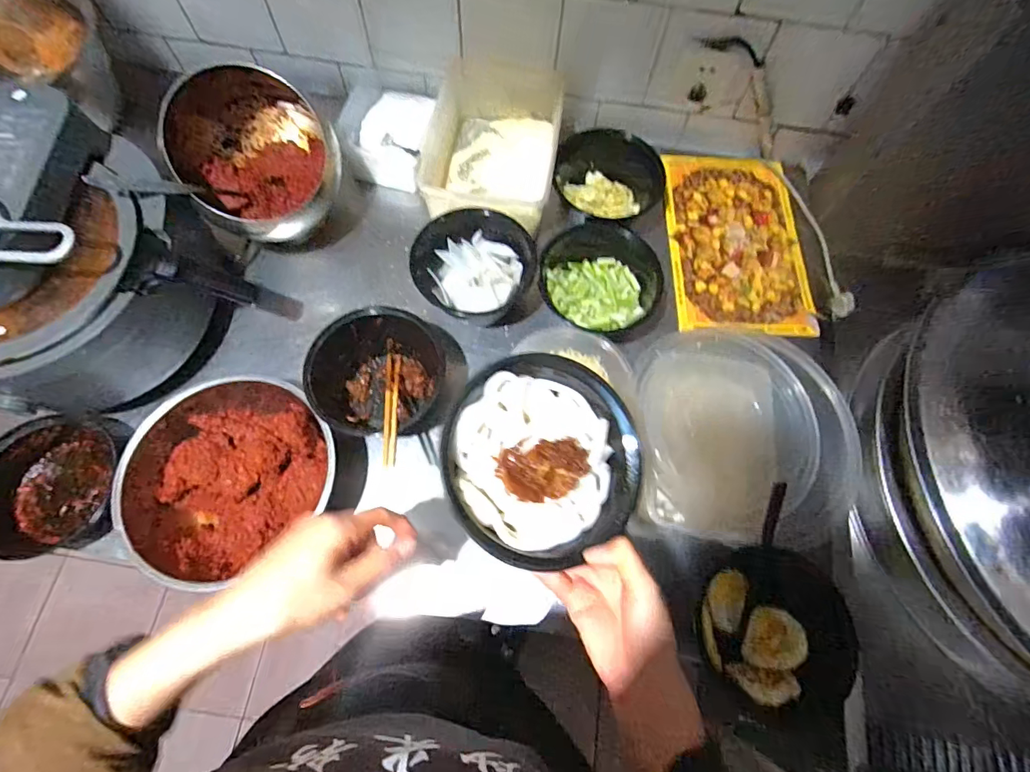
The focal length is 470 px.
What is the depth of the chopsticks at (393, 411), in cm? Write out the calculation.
Endpoints: (393, 353), (387, 468)
Actual span ≈ 14.3 cm
Span in the image = √((393 - 387)² + (468 - 353)²) = 115 px
Distance = focal length · actual span / span in the image = 470 · 14.3 / 115 = 58.4 cm
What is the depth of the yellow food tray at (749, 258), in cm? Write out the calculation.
Endpoints: (741, 159), (741, 330)
Actual span ≈ 28.0 cm
Span in the image = 330 - 159 = 171 px
Distance = focal length · actual span / span in the image = 470 · 28.0 / 171 = 77.0 cm
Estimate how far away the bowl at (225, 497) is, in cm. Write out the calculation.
Endpoints: (126, 548), (309, 406)
Actual span ≈ 28.4 cm
Span in the image = √((309 - 126)² + (548 - 406)²) = 232 px
Distance = focal length · actual span / span in the image = 470 · 28.4 / 232 = 57.5 cm
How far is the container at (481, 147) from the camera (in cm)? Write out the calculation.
Endpoints: (466, 58), (437, 217)
Actual span ≈ 26.1 cm
Span in the image = √((466 - 437)² + (217 - 58)²) = 162 px
Distance = focal length · actual span / span in the image = 470 · 26.1 / 162 = 75.7 cm
